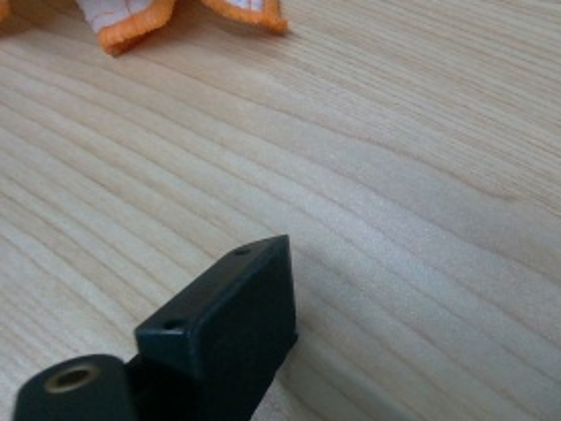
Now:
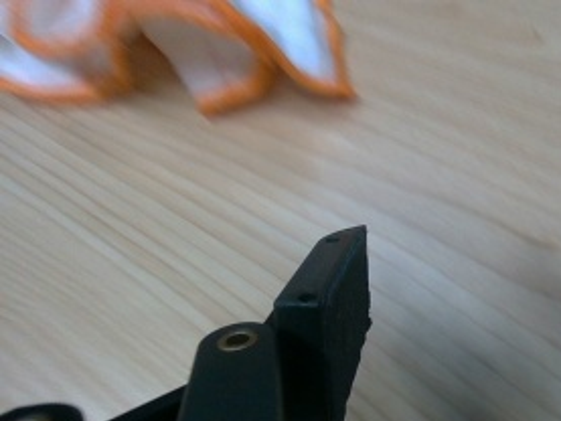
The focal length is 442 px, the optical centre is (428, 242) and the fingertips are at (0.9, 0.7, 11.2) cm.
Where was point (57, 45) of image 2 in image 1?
out of view
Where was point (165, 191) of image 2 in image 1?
[56, 139]
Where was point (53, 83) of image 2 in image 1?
out of view
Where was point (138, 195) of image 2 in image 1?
[24, 144]
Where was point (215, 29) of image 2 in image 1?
out of view
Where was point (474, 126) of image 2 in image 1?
[424, 62]
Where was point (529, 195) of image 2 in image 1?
[485, 139]
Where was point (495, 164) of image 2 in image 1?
[446, 105]
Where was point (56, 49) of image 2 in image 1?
out of view
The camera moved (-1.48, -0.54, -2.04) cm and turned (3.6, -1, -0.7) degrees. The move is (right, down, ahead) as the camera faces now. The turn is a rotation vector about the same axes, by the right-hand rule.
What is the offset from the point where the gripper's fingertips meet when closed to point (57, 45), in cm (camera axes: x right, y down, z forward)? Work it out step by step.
Same point in image 1: out of view, so can't triangulate
Depth by eye ≈ 15.4 cm
Right of the camera ≈ -13.1 cm
Down from the camera ≈ -6.9 cm
From the fingertips = (right, down, depth) − fingertips = (-13.1, -6.9, 15.4) − (0.9, 0.7, 11.2) = (-14.0, -7.6, 4.2) cm
Between the fingers? no
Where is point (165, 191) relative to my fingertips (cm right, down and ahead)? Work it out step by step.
Same point in image 1: (56, 139)
Lens distortion: small
Without the rotation = (56, 139) rotated by (-3.6, 1, 0.7) degrees = (75, 165)
Disparity in x = 75 − 165 = -90 px
Pixels from centre = 75 − 428 = -353 px
Depth = (focal length × move right − pixels from centre × move ahead) / disparity = (442 × (-1.48) − (-353) × (-2.04)) / (-90) = (-654.16 − 720.12) / (-90) = -1374.28 / (-90) = 15.3 cm
Right of the camera ≈ -9.3 cm
Down from the camera ≈ -1.8 cm
From the fingertips = (right, down, depth) − fingertips = (-9.3, -1.8, 15.3) − (0.9, 0.7, 11.2) = (-10.2, -2.5, 4.1) cm
Between the fingers? no
